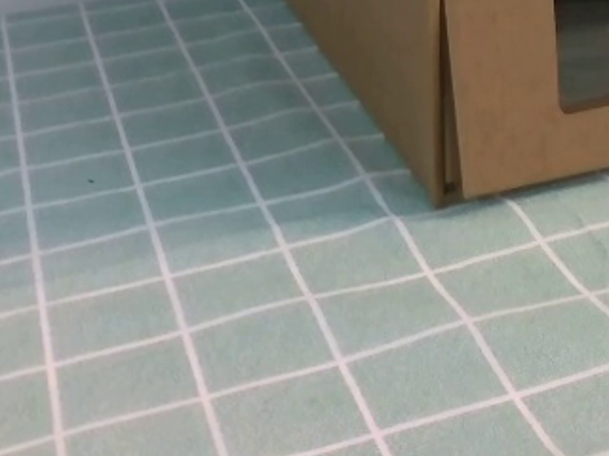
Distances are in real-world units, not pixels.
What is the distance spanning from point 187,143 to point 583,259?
20.9 cm

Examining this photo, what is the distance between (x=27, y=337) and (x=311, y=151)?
17.0 centimetres

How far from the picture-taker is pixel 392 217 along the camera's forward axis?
489 millimetres

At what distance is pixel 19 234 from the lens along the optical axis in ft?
1.645

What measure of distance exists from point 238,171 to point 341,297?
0.115 m

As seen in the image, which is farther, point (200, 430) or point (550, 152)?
point (550, 152)

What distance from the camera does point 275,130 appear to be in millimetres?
569

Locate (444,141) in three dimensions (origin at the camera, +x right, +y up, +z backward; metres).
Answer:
(0.059, 0.036, -0.480)

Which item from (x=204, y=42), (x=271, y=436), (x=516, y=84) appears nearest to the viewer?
(x=271, y=436)

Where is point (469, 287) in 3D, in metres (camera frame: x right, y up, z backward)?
(0.063, -0.023, -0.438)

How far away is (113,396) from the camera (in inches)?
15.83

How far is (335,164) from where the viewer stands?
0.533 m

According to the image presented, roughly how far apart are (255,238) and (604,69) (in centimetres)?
16.4

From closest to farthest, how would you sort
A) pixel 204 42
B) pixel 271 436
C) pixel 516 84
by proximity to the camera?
pixel 271 436
pixel 516 84
pixel 204 42

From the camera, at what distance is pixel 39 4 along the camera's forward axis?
753 mm

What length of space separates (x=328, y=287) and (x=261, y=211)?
68 millimetres

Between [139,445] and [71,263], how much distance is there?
0.396ft

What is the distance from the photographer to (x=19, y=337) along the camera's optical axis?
43.7cm

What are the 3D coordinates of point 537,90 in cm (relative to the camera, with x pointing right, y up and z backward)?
(9.7, 5.7, -47.2)

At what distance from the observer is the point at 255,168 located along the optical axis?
0.536 m

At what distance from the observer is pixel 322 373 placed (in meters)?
0.402

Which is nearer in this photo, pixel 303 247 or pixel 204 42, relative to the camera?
pixel 303 247

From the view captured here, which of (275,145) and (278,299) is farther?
(275,145)
